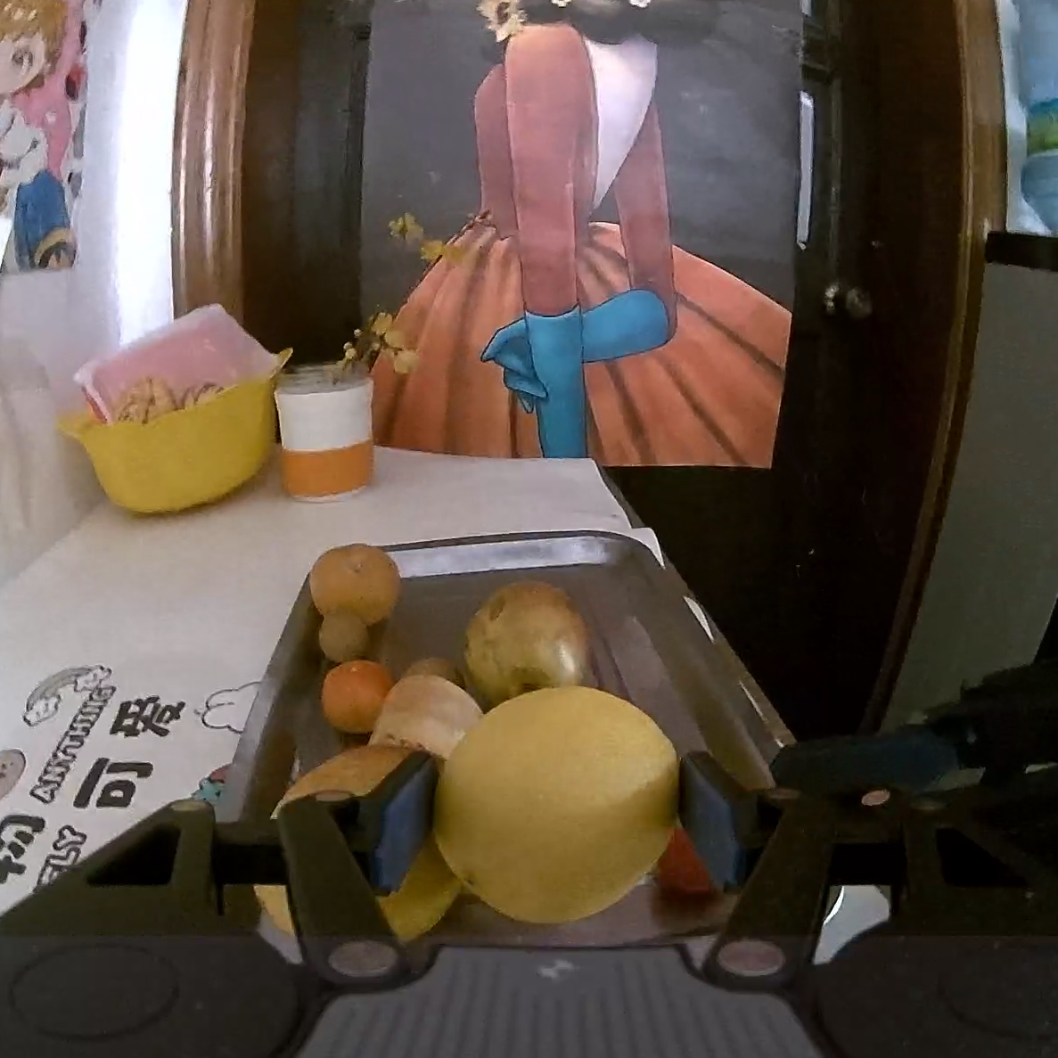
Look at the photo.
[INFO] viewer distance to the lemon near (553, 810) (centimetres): 12.4
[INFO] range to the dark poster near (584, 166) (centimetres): 71.6
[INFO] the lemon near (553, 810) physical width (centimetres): 5.3
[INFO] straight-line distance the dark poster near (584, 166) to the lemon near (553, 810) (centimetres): 84.6
